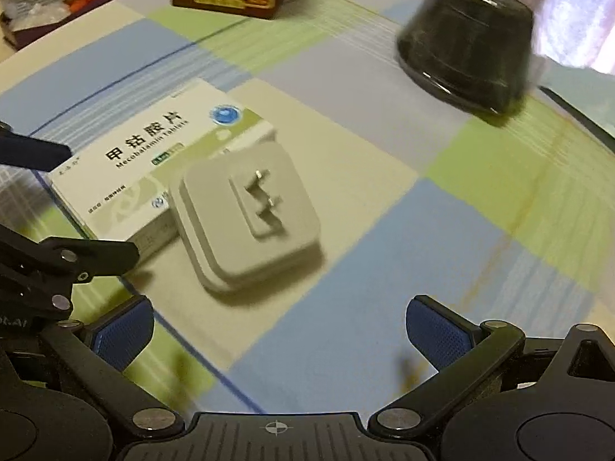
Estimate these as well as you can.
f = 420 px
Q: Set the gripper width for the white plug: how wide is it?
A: 60 millimeters
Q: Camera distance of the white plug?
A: 182 millimeters
